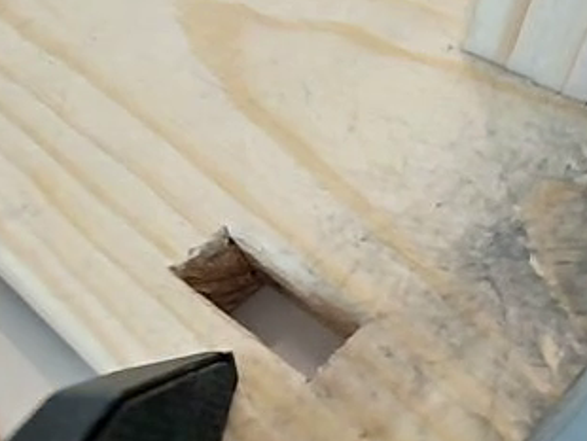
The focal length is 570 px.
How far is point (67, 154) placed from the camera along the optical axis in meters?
0.145

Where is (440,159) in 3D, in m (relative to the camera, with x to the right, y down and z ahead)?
(0.030, -0.013, 0.120)

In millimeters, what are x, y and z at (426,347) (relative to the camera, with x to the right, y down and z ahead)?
(22, 21, 91)

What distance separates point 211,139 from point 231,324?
50 mm

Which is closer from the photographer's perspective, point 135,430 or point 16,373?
point 135,430

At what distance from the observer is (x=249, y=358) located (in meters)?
0.099

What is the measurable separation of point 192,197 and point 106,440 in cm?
6.9

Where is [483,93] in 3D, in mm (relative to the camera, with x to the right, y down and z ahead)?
(43, -29, 133)

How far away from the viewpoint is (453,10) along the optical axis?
15.6cm

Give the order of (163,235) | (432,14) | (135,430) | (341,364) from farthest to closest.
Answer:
(432,14) > (163,235) > (341,364) > (135,430)

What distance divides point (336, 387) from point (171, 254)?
0.045m

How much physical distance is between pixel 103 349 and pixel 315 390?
0.039 meters

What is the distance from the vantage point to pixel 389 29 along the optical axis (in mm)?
157

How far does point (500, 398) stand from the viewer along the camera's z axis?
0.282ft

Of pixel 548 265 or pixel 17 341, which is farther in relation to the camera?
pixel 17 341

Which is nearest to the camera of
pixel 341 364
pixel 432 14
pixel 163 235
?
pixel 341 364

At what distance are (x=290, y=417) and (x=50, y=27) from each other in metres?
0.139

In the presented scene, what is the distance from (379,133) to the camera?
12.9cm

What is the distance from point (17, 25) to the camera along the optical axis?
18.7cm

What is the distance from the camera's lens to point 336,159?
0.126 m

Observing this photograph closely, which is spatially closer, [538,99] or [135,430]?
[135,430]

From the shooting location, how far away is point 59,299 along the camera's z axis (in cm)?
11.7
